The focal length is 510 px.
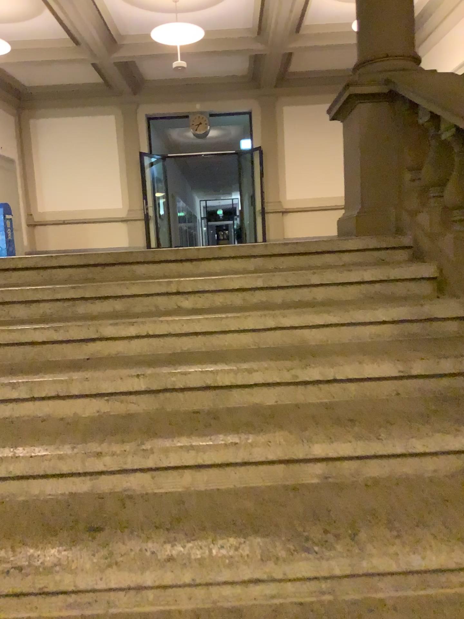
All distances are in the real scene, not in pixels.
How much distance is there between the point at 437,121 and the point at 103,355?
2.08 metres

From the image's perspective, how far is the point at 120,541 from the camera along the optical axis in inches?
53.2

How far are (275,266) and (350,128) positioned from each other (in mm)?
1114

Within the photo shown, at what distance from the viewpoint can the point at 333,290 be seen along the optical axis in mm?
2521

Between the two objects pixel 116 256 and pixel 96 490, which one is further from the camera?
pixel 116 256

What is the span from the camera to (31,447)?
5.43 ft

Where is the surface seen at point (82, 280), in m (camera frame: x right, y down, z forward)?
(-0.79, -0.12, 2.72)

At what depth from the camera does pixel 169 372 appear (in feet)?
6.44

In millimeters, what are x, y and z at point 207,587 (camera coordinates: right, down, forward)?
(-59, 720, 1299)

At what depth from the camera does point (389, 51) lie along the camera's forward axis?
3162 millimetres

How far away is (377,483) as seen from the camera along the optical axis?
1578mm

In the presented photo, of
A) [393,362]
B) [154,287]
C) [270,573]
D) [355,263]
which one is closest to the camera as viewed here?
[270,573]

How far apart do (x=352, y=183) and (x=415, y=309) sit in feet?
4.24

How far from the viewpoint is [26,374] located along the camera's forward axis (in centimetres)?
205

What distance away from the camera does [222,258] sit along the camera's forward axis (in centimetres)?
284

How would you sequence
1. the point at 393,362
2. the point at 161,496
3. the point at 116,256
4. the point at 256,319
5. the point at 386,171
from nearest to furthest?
the point at 161,496, the point at 393,362, the point at 256,319, the point at 116,256, the point at 386,171

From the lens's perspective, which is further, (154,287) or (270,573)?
(154,287)

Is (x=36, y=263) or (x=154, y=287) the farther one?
(x=36, y=263)

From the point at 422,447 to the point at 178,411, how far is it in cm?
83

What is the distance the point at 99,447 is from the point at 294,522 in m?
0.65

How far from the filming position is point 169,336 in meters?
2.23

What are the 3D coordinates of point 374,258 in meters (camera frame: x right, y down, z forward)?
(0.77, -0.24, 2.76)

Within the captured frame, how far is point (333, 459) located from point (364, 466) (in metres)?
0.10
